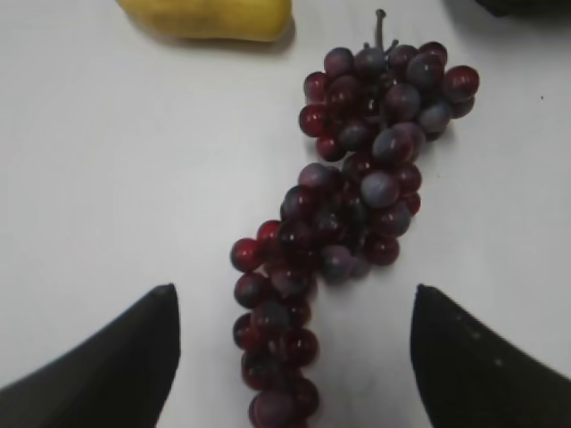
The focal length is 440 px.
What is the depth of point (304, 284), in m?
0.247
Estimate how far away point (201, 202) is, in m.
0.286
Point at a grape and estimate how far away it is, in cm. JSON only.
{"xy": [379, 187], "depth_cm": 23.7}
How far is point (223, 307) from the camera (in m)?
0.276
